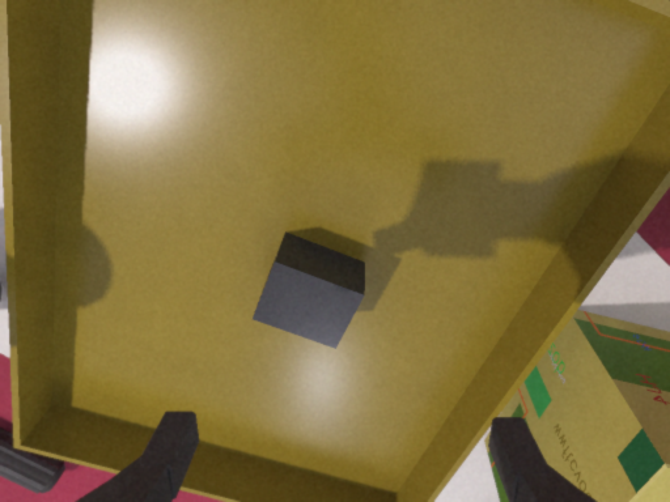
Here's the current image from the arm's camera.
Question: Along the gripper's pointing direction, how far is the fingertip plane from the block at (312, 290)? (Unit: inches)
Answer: 2.8 inches

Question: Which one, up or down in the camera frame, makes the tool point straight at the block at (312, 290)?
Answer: up

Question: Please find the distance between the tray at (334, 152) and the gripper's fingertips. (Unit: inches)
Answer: 4.4 inches

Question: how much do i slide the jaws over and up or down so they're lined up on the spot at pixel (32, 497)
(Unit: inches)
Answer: 9.1 inches to the left, 7.7 inches down

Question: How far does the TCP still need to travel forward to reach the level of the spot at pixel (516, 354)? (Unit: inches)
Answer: 3.2 inches

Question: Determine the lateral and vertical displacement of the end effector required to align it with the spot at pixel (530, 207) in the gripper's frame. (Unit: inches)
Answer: 3.2 inches to the right, 1.7 inches up

